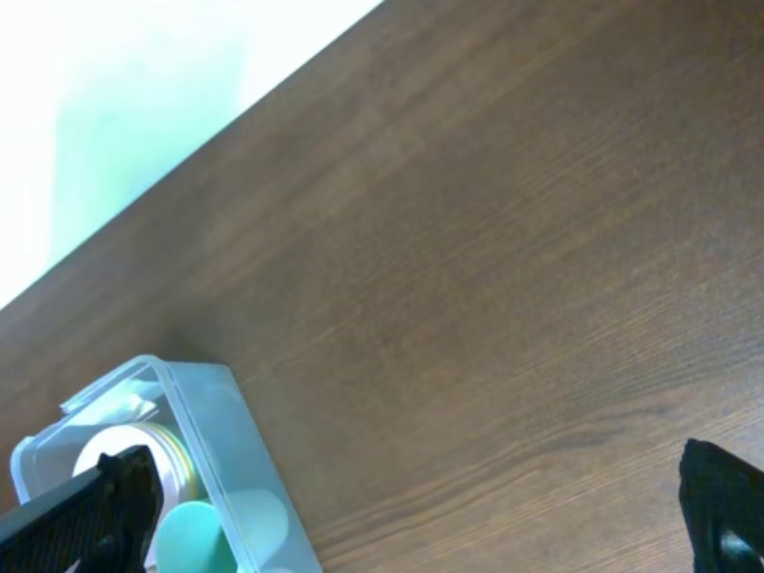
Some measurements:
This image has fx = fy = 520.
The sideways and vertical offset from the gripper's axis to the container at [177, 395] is 18.0 cm left and 17.2 cm down.
